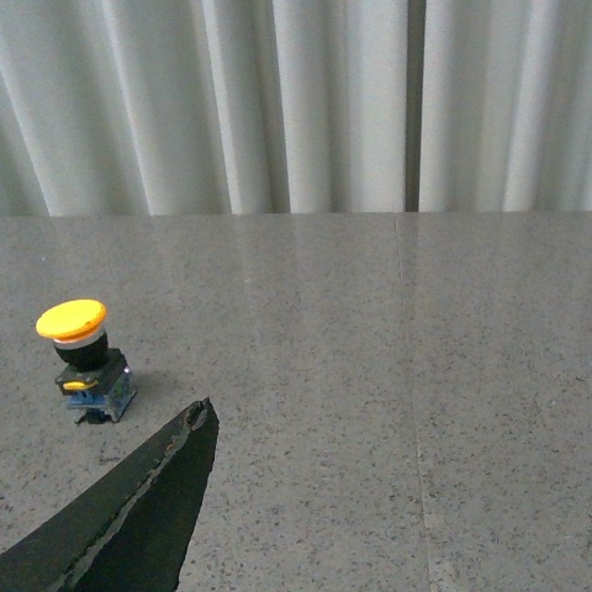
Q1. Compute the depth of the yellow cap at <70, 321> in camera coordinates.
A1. 29.1 cm

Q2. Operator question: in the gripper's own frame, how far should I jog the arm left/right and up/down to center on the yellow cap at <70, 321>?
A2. 18.1 cm to the left, 8.6 cm down

